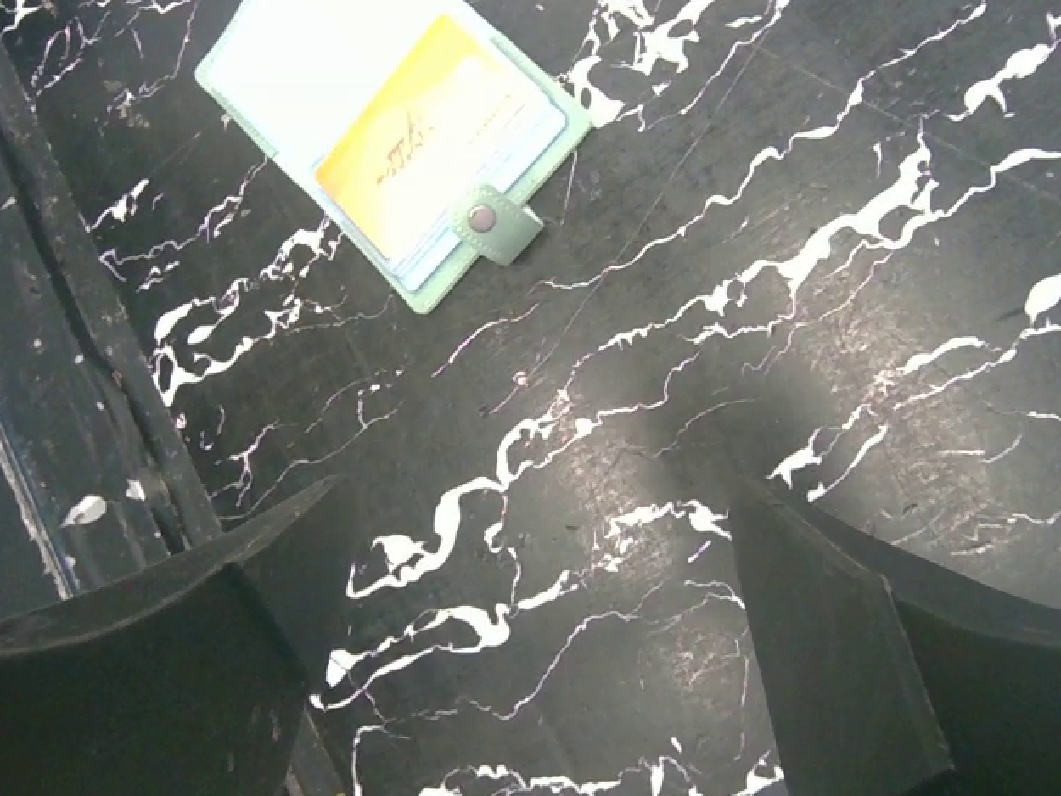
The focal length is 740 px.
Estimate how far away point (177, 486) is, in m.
0.35
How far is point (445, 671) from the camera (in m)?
0.31
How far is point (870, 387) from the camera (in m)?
0.26
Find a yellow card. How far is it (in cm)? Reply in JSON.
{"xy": [423, 138], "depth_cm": 29.1}
